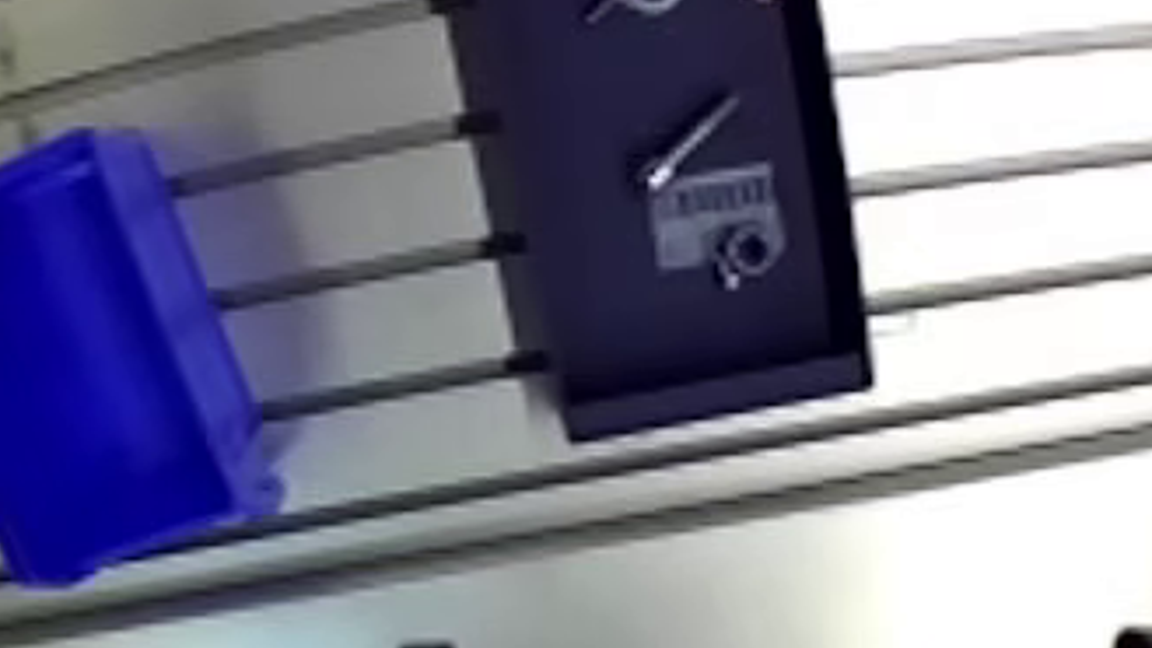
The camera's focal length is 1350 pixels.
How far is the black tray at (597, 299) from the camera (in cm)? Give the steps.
True size ≈ 14.0 cm
Edges: (487, 183), (839, 122)
Size in the image = √((839 - 487)² + (183 - 122)²) = 357 px
Depth = focal length · true size / size in the image = 1350 · 14.0 / 357 = 52.9 cm
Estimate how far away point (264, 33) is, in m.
0.500
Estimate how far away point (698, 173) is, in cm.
51.4
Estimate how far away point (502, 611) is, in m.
0.575
